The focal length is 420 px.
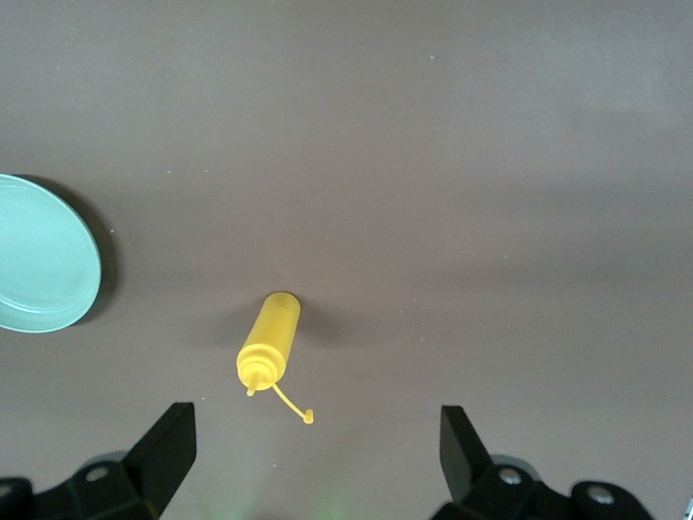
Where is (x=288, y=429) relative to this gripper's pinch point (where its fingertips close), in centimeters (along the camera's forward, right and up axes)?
(43.9, -7.7, -18.2)

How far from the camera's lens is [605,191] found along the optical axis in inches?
18.98

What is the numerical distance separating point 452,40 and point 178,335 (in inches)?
18.96

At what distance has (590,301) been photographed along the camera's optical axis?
0.530 metres

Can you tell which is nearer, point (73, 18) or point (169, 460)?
point (169, 460)

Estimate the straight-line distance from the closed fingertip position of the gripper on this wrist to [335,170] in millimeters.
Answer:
354

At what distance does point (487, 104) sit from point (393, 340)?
30.5 cm

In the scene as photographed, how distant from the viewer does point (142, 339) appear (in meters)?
0.555

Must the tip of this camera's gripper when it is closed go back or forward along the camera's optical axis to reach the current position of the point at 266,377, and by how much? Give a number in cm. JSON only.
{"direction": "forward", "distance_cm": 23.1}

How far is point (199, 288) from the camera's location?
0.529m

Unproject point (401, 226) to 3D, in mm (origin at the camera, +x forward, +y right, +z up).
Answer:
(499, 62, 41)

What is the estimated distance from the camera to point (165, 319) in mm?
544

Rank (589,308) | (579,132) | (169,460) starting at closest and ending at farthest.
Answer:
1. (169,460)
2. (579,132)
3. (589,308)

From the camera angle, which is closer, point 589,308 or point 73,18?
point 73,18

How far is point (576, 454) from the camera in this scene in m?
0.613

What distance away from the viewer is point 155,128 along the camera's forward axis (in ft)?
1.522

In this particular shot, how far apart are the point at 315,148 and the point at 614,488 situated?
42.6 cm

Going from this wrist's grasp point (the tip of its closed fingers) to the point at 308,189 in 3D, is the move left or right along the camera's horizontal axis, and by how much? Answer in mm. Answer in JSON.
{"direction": "left", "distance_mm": 37}

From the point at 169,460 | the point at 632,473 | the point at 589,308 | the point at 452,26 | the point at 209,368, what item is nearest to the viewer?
the point at 169,460

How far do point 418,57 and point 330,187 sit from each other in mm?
166

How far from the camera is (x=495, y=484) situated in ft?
0.332

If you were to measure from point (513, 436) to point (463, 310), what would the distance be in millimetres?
222

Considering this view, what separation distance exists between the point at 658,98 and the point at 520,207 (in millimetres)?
180

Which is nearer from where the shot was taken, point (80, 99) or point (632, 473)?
point (80, 99)

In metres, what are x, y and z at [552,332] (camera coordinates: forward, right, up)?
(0.545, 0.266, -0.092)

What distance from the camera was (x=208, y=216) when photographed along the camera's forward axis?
49.7cm

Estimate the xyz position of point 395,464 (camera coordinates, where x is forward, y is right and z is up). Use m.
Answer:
(0.622, 0.069, -0.302)
